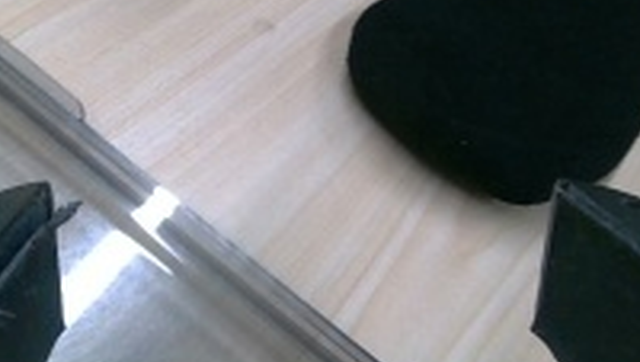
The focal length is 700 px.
- the surface at (347, 200) / the flat sock at pixel (545, 36) distance (inches): 3.8
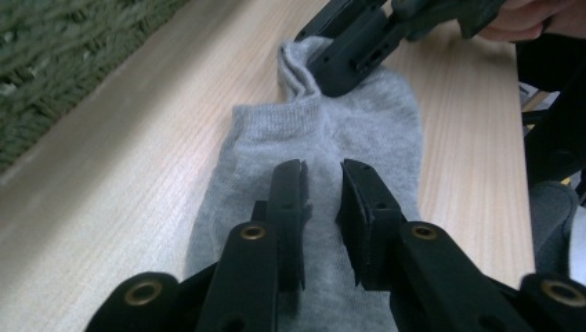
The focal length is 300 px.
- the surface at (148, 150) / the sock at pixel (346, 125) distance (inches): 3.0
